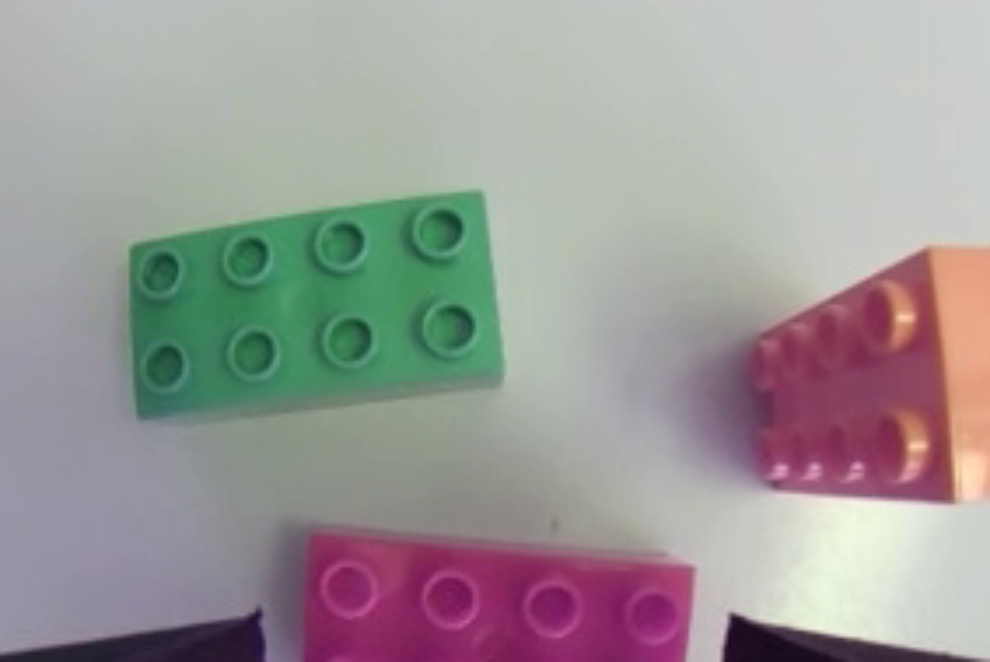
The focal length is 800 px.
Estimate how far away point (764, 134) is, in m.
0.149
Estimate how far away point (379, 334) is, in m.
0.126
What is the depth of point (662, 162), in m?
0.148
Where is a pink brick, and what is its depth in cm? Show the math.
Pixel: (495, 621)
Endpoints: (302, 622), (685, 657)
Span in pixels = sqrt((685 - 302)^2 + (657 - 622)^2) = 385 px
True span: about 6.3 cm
Distance from the camera = focal length * true span / span in pixels = 800 * 6.3 / 385 = 13.1 cm
